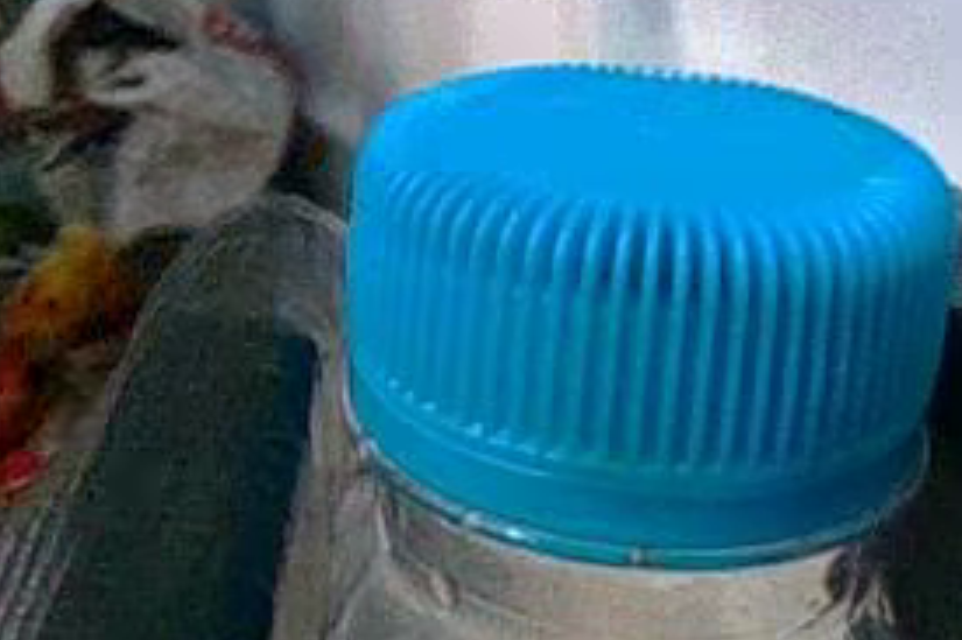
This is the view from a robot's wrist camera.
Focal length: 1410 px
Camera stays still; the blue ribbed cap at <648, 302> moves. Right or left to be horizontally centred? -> left
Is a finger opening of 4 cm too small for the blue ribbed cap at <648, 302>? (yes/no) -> No
